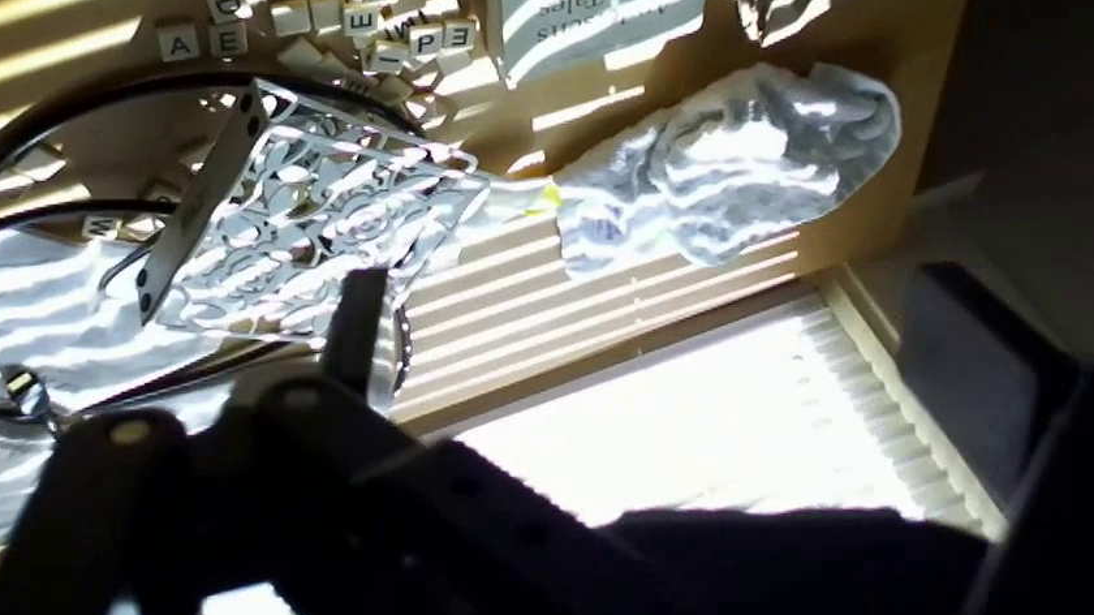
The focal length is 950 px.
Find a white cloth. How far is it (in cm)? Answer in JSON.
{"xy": [748, 159], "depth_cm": 64.0}
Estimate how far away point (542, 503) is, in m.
0.090
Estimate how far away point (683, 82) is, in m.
0.636
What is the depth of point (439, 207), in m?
0.614
